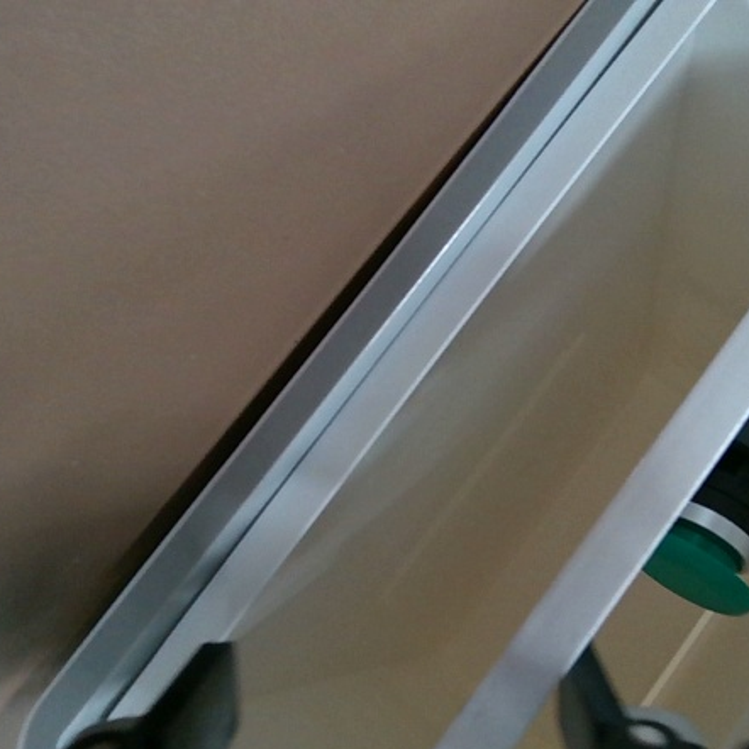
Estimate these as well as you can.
**Question:** To aim straight at the button at [741, 510], how far up or down in the gripper frame should the gripper travel?
**Answer:** I'd say 3.0 centimeters up.

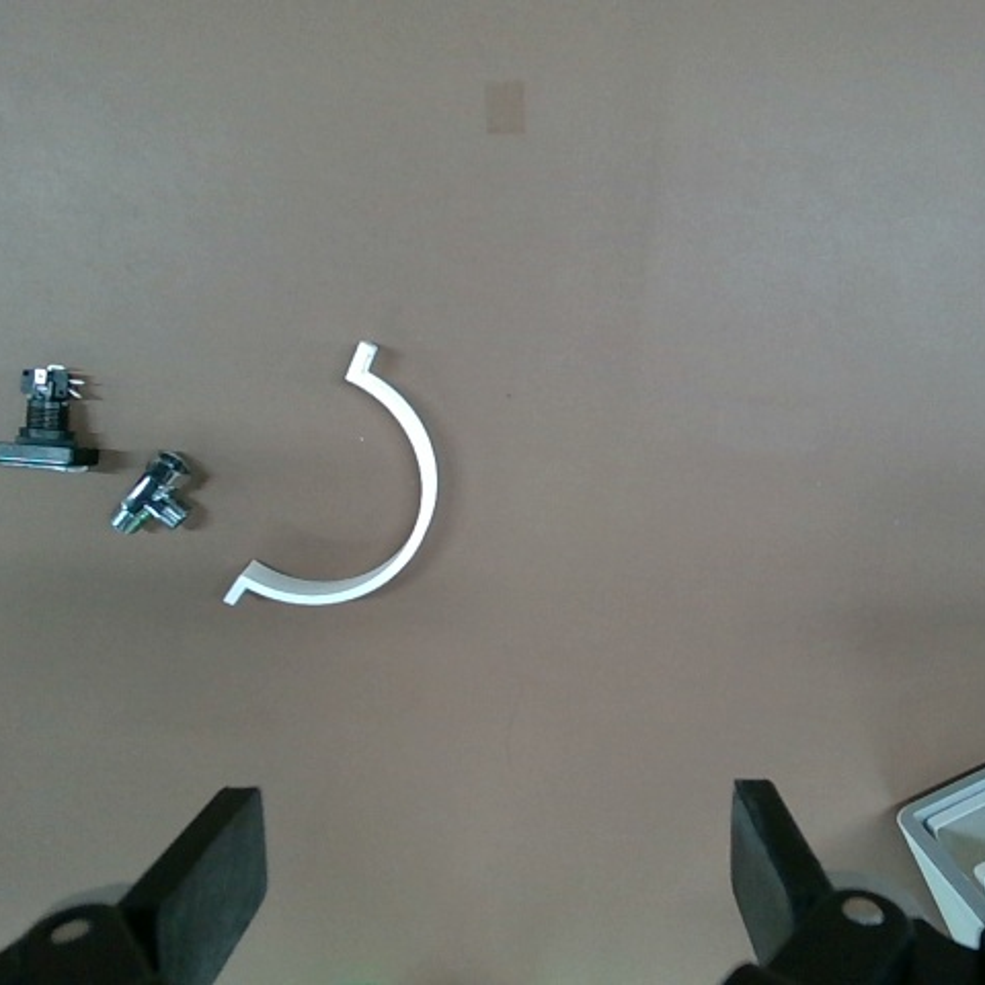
**Question:** To aim straight at the white curved strip at [427, 483], how far up or down in the gripper frame should the gripper travel?
**Answer:** I'd say 4.2 centimeters up.

